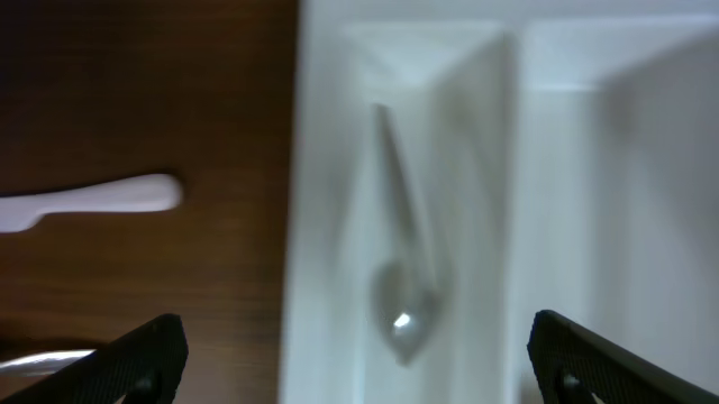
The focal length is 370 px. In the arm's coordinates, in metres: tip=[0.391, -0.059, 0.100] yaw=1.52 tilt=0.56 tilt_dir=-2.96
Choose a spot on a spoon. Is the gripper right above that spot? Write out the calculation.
Spoon: at (406, 297)
Where the gripper would land: (386, 280)
Error right in the picture ≈ 0.010 m
Error up in the picture ≈ -0.009 m
Picture right, in the arm's axes = (cos(yaw), sin(yaw)) = (cos(1.52), sin(1.52)) = (0.051, 0.999)
Picture up, in the arm's axes = (-sin(yaw), cos(yaw)) = (-0.999, 0.051)
Move = error right * picture right + error up * picture up = 0.010 * (0.051, 0.999) + (-0.009) * (-0.999, 0.051) = (0.010, 0.010) m
Target = tip + move = (0.391, -0.059) + (0.010, 0.010) = (0.401, -0.049) m
Length of the move = sqrt(0.010^2 + 0.010^2) = 0.014 m
Lined up (within 0.02 m)? 0.014 < 0.02, so yes
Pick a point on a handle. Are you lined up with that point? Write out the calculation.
Handle: at (146, 192)
Where the gripper would land: (386, 280)
Error right in the picture ≈ -0.148 m
Error up in the picture ≈ 0.050 m
Picture right, in the arm's axes = (cos(yaw), sin(yaw)) = (cos(1.52), sin(1.52)) = (0.051, 0.999)
Picture up, in the arm's axes = (-sin(yaw), cos(yaw)) = (-0.999, 0.051)
Move = error right * picture right + error up * picture up = -0.148 * (0.051, 0.999) + 0.050 * (-0.999, 0.051) = (-0.057, -0.145) m
Target = tip + move = (0.391, -0.059) + (-0.057, -0.145) = (0.334, -0.204) m
Length of the move = sqrt((-0.057)^2 + (-0.145)^2) = 0.156 m
Lined up (within 0.02 m)? 0.156 >= 0.02, so no
